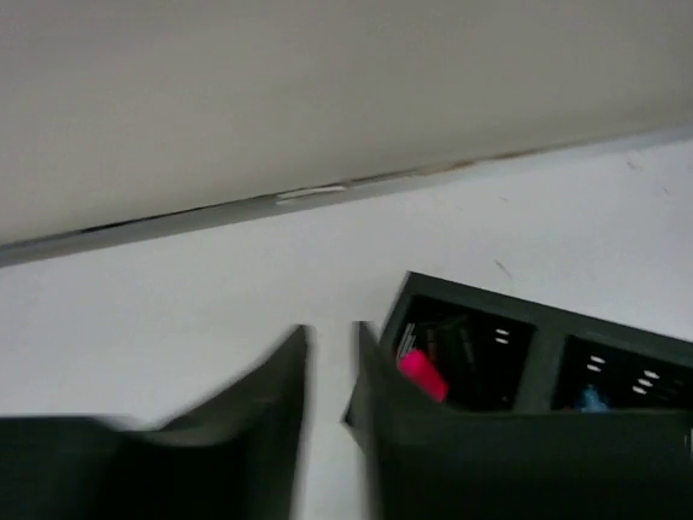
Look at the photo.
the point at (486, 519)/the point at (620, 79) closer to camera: The point at (486, 519)
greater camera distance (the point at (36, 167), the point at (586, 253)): The point at (36, 167)
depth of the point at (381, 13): 41.8 cm
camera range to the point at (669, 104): 49.2 cm
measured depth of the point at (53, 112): 48.6 cm
